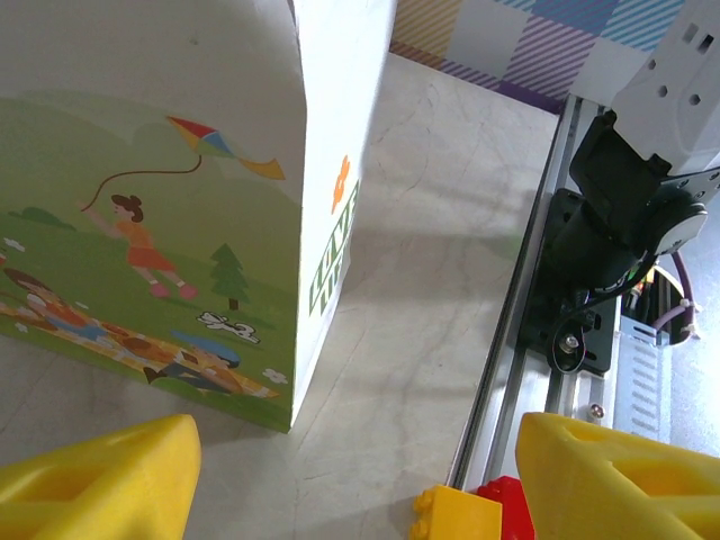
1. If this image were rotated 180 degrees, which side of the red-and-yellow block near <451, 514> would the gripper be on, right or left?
right
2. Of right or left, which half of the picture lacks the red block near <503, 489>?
left
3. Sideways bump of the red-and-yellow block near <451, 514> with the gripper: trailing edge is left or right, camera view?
left
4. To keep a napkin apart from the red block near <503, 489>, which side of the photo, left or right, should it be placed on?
left
